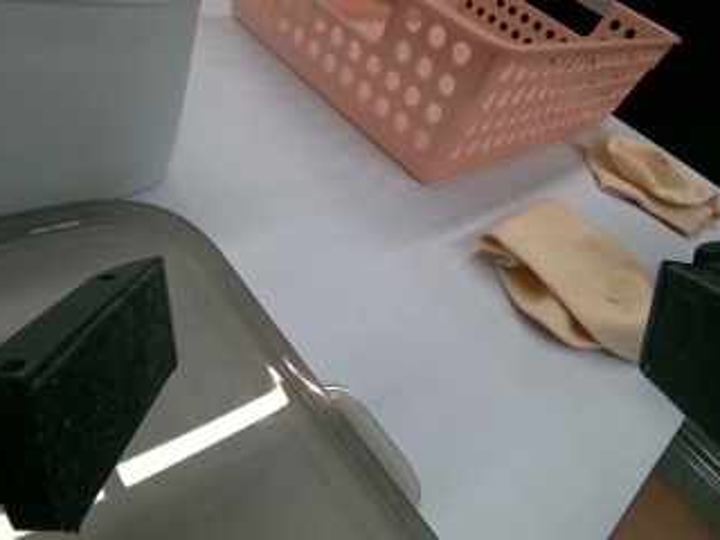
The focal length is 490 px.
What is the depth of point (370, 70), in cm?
26.1
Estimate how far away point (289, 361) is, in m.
0.157
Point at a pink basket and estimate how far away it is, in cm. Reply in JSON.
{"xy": [464, 79], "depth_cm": 22.4}
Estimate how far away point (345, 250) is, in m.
0.208
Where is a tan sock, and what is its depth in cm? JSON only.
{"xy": [640, 174], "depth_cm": 35.3}
